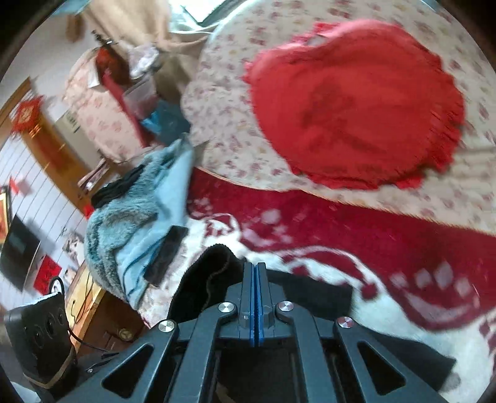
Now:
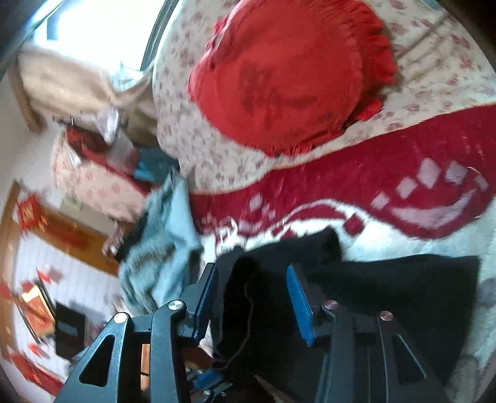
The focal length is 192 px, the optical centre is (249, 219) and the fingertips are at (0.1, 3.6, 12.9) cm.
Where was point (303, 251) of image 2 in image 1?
[320, 297]
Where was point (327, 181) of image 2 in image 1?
[356, 236]
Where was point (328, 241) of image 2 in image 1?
[345, 298]
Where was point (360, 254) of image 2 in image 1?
[366, 318]
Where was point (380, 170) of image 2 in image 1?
[406, 251]
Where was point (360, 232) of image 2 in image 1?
[372, 300]
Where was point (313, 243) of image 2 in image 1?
[332, 296]
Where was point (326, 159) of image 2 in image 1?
[359, 212]
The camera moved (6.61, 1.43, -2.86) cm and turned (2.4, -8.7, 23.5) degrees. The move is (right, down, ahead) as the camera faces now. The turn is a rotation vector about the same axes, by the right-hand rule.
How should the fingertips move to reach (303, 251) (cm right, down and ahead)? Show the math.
In image 1: (320, 297)
Lens distortion: too large to triangulate
Depth ≈ 17.4 cm
Right of the camera ≈ 5.1 cm
Down from the camera ≈ 3.0 cm
From the fingertips = (right, down, depth) - fingertips = (5.1, 3.0, 17.4) - (0.1, 3.6, 12.9) = (5.0, -0.6, 4.5) cm
Is that point where the fingertips would close? no
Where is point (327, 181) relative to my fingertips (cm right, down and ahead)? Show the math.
In image 1: (356, 236)
Lens distortion: too large to triangulate
Depth ≈ 22.1 cm
Right of the camera ≈ 9.7 cm
Down from the camera ≈ -4.7 cm
From the fingertips = (right, down, depth) - fingertips = (9.7, -4.7, 22.1) - (0.1, 3.6, 12.9) = (9.6, -8.3, 9.2) cm
Is that point where the fingertips would close? no
